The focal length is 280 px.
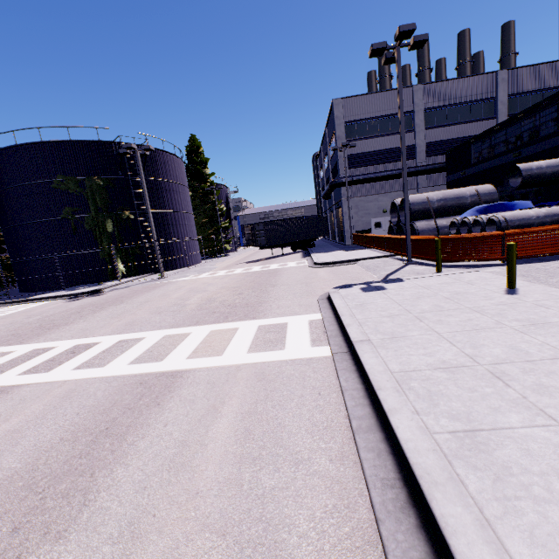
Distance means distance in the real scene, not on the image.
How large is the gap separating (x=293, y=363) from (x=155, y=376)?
2801mm

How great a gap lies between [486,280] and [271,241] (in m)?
21.8

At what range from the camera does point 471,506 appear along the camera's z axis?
211cm

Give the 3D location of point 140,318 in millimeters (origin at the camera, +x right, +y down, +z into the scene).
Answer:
(-5323, 1485, 10680)

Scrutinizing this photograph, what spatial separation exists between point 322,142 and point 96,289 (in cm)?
3739

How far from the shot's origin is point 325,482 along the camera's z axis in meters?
2.79

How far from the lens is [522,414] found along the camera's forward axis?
9.77 ft

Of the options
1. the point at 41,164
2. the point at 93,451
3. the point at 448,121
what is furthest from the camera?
the point at 448,121

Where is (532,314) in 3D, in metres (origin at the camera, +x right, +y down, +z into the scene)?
(4.98, 0.70, 5.50)

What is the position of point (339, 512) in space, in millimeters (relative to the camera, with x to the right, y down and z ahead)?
(531, 2067, 2482)

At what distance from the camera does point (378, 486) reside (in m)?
2.60

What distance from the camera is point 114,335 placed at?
8.82 m

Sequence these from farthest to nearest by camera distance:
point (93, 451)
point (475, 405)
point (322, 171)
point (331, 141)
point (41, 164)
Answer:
point (322, 171) → point (331, 141) → point (41, 164) → point (93, 451) → point (475, 405)

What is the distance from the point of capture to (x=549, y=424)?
2793 mm

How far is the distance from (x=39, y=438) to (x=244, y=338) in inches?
160

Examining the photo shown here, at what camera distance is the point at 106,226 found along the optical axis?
24.8 metres

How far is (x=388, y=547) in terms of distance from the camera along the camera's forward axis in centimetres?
211

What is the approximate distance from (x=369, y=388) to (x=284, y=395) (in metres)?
1.30

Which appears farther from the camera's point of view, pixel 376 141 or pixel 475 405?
pixel 376 141

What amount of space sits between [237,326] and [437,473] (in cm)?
630

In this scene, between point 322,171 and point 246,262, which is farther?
point 322,171

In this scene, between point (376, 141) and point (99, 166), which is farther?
point (376, 141)

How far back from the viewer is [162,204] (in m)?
28.2
